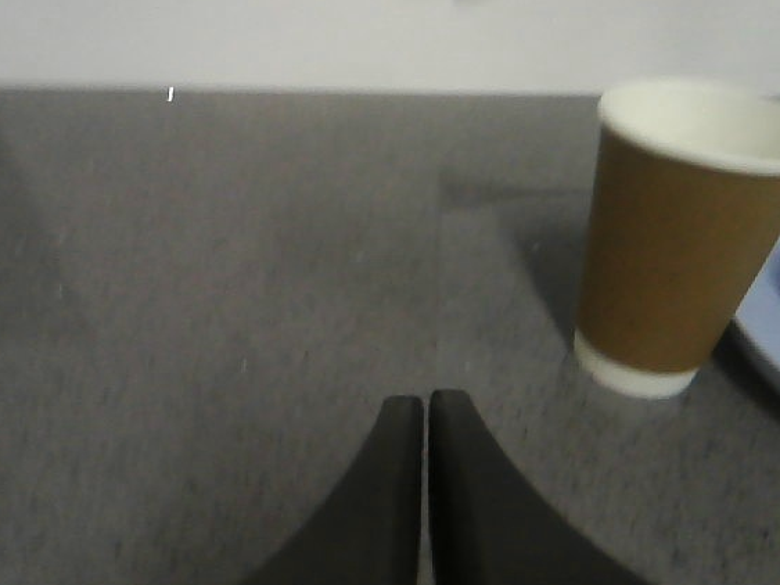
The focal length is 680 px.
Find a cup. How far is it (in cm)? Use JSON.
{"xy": [708, 162], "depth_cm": 23.3}
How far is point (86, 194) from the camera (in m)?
0.427
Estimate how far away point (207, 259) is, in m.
0.373
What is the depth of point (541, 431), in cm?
27.9
